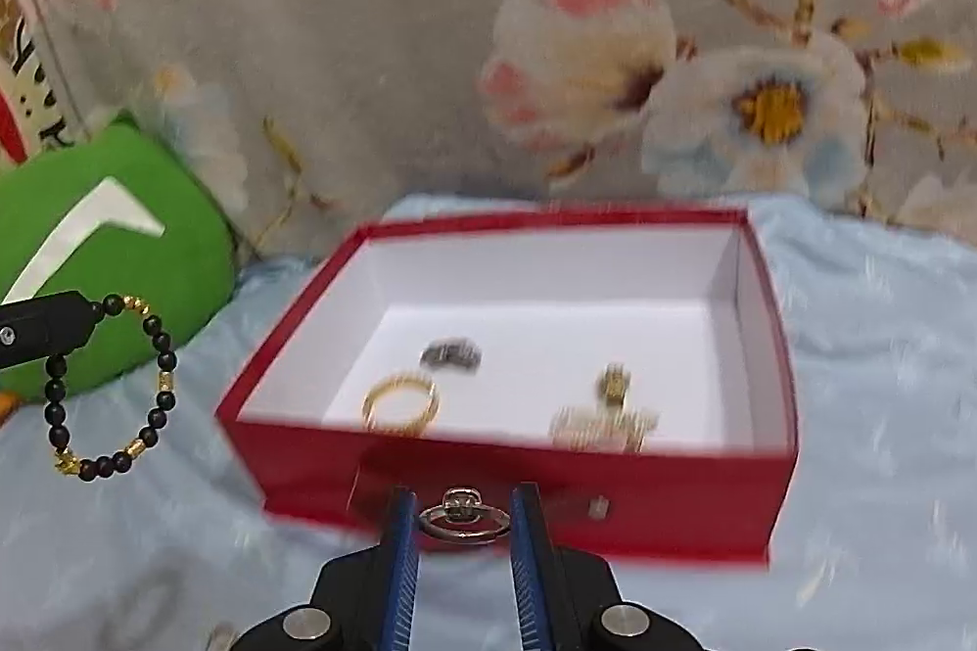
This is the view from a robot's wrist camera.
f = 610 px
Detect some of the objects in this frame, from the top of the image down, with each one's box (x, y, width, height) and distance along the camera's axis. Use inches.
- red box: [217, 209, 581, 355]; 20.3 in
- gold hair clip: [550, 364, 109, 88]; 15.6 in
- small gold earring: [597, 364, 33, 48]; 16.4 in

